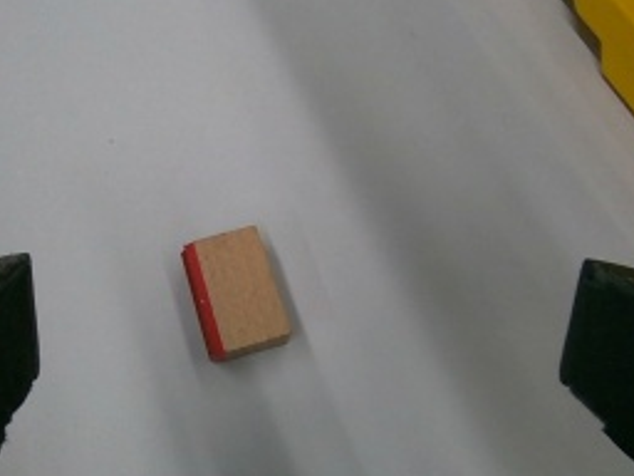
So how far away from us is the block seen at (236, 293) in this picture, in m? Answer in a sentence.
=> The block seen at (236, 293) sits 0.156 metres from the camera.
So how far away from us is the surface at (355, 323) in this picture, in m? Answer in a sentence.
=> The surface at (355, 323) sits 0.174 metres from the camera.
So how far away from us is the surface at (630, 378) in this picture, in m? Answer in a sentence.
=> The surface at (630, 378) sits 0.080 metres from the camera.
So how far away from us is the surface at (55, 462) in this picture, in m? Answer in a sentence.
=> The surface at (55, 462) sits 0.146 metres from the camera.
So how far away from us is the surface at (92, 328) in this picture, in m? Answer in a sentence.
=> The surface at (92, 328) sits 0.161 metres from the camera.
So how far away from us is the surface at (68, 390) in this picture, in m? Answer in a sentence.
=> The surface at (68, 390) sits 0.154 metres from the camera.
